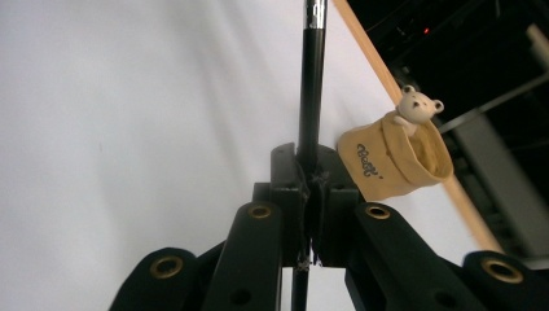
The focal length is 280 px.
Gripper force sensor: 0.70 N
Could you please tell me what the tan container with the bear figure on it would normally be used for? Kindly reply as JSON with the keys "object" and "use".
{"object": "tan container with a bear figure", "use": "holding small items such as pens"}
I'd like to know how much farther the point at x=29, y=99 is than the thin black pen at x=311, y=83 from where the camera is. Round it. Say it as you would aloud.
nine centimetres
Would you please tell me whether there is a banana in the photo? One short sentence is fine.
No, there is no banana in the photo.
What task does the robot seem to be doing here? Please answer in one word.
Grasping
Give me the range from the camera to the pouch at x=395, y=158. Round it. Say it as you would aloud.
twenty-four centimetres
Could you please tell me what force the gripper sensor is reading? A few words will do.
It reads 0.70 N.
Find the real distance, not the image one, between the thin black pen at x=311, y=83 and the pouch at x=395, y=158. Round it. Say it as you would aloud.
nineteen centimetres
